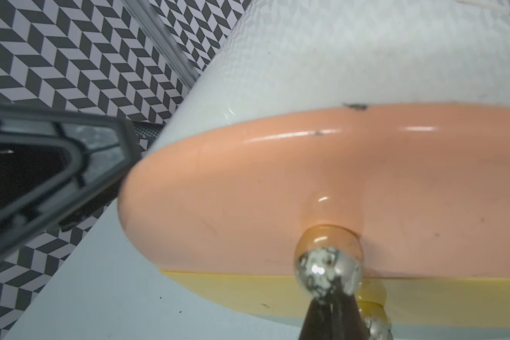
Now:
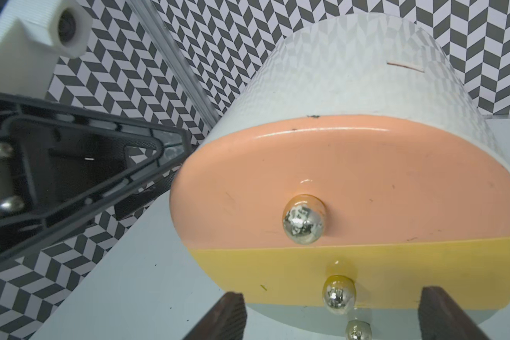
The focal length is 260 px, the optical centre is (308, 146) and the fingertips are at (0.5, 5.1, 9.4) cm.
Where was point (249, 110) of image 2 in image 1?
[231, 86]
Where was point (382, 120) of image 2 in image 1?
[498, 115]
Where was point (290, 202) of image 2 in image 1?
[305, 236]
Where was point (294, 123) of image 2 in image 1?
[319, 119]
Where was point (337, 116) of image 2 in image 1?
[405, 105]
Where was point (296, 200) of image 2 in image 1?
[316, 235]
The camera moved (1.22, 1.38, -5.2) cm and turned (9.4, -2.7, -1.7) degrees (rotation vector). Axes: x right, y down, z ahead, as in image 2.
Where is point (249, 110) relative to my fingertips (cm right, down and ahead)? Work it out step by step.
Match in image 1: (231, 86)
Lens distortion: small
Without the rotation = (231, 86) rotated by (-9.4, 2.7, 1.7) degrees = (247, 128)
Shift in y = 128 − 110 = 18 px
Pixels from centre = 128 − 146 = -18 px
Depth = (focal length × move down − pixels from centre × move ahead) ÷ shift = (260 × 1.38 − (-18) × (-5.2)) ÷ 18 = (358.8 − 93.6) ÷ 18 = 265.2 ÷ 18 = 14.7 cm
Right of the camera = (x − centre x) × depth ÷ focal length = (249 − 308) × 14.7 ÷ 260 = -3.3 cm
Down from the camera = (y − centre y) × depth ÷ focal length = (110 − 146) × 14.7 ÷ 260 = -2.0 cm
Offset = (right, down, depth) − fingertips = (-3.3, -2.0, 14.7) − (0.5, 5.1, 9.4) = (-3.8, -7.1, 5.3) cm
Would closing now pinch that exact spot? no
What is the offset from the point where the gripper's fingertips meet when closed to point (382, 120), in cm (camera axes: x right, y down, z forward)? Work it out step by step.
Match in image 1: (498, 115)
Lens distortion: small
Without the rotation = (498, 115) rotated by (-9.4, 2.7, 1.7) degrees = (517, 163)
Shift in x = 517 − 382 = 135 px
Pixels from centre = 517 − 308 = 209 px
Depth = (focal length × move right − pixels from centre × move ahead) ÷ shift = (260 × 1.22 − 209 × (-5.2)) ÷ 135 = (317.2 − (-1086.8)) ÷ 135 = 1404 ÷ 135 = 10.4 cm
Right of the camera = (x − centre x) × depth ÷ focal length = (382 − 308) × 10.4 ÷ 260 = 3.0 cm
Down from the camera = (y − centre y) × depth ÷ focal length = (120 − 146) × 10.4 ÷ 260 = -1.0 cm
Offset = (right, down, depth) − fingertips = (3.0, -1.0, 10.4) − (0.5, 5.1, 9.4) = (2.5, -6.1, 1.0) cm
Would closing now pinch that exact spot? no
